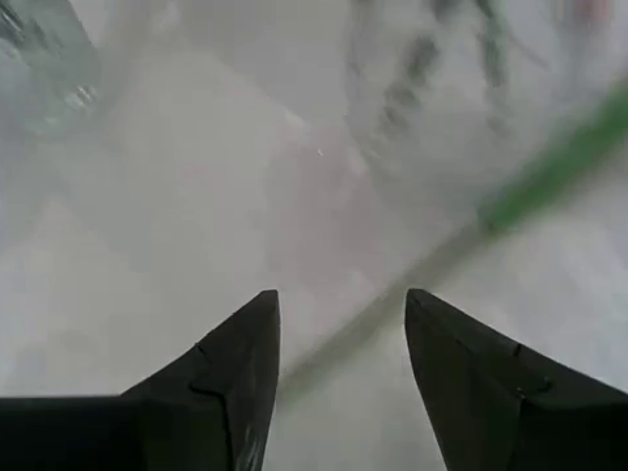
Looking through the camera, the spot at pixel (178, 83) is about 25 cm away.
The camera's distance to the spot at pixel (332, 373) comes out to 15 cm.
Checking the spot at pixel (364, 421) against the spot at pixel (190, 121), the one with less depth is the spot at pixel (364, 421).
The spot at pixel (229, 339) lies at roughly 7 cm from the camera.
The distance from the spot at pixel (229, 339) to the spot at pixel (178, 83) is 21 cm.
